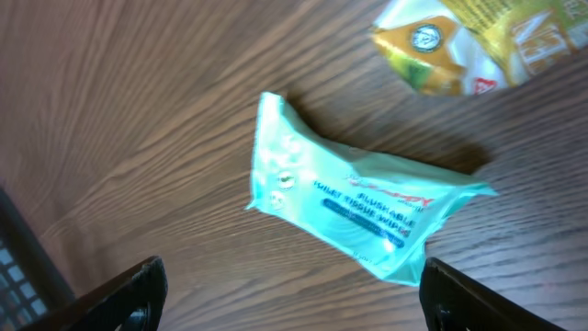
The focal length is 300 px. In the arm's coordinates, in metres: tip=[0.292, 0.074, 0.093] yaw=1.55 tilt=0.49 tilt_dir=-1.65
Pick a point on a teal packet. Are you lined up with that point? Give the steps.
Teal packet: pixel (372, 200)
Going straight down, the gripper lands at: (362, 178)
Error right in the picture: about 0.006 m
Error up in the picture: about -0.012 m
Picture right, in the arm's axes = (cos(yaw), sin(yaw)) = (cos(1.55), sin(1.55)) = (0.021, 1.000)
Picture up, in the arm's axes = (-sin(yaw), cos(yaw)) = (-1.000, 0.021)
Move = error right * picture right + error up * picture up = 0.006 * (0.021, 1.000) + (-0.012) * (-1.000, 0.021) = (0.012, 0.006) m
New position = tip + move = (0.292, 0.074) + (0.012, 0.006) = (0.304, 0.080) m
Length of the move = sqrt(0.012^2 + 0.006^2) = 0.013 m
Lined up (within 0.02 m)? 0.013 < 0.02, so yes
